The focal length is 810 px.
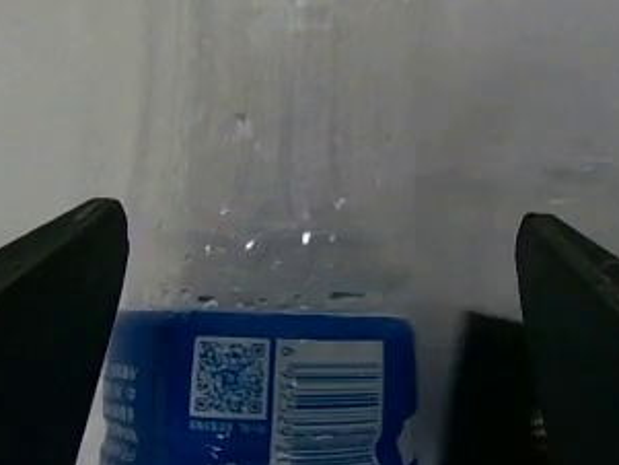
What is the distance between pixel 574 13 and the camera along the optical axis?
21.6 cm

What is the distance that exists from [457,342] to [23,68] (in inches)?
5.40

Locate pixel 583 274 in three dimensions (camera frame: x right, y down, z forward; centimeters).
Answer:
(3.7, 0.6, 10.8)

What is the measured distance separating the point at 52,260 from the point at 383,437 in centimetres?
7.3

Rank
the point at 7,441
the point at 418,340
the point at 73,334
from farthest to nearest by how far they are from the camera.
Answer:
the point at 418,340
the point at 73,334
the point at 7,441

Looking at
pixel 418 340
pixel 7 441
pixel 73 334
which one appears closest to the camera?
pixel 7 441

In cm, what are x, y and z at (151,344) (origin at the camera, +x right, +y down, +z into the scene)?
(-2.9, 2.1, 15.6)

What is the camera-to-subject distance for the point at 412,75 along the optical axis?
0.710 feet

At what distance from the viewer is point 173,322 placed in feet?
0.509

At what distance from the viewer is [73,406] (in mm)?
130

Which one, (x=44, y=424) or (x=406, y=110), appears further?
(x=406, y=110)

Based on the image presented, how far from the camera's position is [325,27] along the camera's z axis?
219 mm

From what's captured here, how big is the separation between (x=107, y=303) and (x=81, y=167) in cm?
8.0

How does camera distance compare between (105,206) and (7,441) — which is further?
(105,206)

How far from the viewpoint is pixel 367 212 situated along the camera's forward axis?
8.40 inches

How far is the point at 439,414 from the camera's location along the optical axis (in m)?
0.208

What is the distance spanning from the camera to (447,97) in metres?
0.215

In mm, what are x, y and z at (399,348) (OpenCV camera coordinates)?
(18, 23, 163)

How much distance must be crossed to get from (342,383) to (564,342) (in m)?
0.049

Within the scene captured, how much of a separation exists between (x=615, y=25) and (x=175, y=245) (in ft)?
0.440

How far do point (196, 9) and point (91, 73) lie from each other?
33 millimetres

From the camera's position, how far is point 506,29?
217mm
